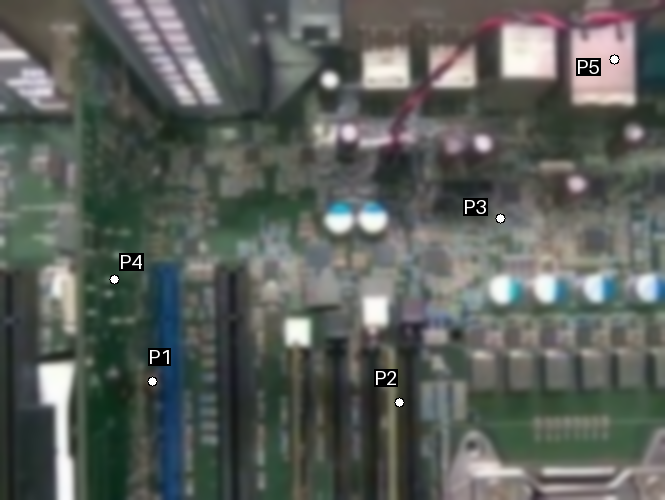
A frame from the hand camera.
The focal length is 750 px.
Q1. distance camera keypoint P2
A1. about 21.0 cm

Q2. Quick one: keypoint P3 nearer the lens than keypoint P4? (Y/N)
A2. N

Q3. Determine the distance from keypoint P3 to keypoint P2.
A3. about 6.0 cm

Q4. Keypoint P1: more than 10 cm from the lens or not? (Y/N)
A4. Y

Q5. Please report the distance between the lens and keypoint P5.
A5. about 19.3 cm

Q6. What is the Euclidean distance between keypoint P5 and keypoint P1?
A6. about 14.3 cm

